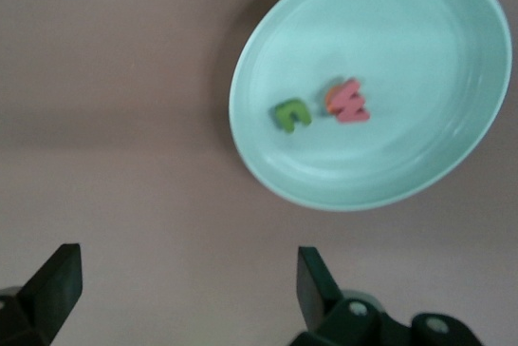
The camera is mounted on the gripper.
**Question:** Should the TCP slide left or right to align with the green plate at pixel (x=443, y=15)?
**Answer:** right

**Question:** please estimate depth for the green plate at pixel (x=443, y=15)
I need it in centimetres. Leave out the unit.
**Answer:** 25.0

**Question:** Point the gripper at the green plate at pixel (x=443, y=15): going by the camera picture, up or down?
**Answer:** up

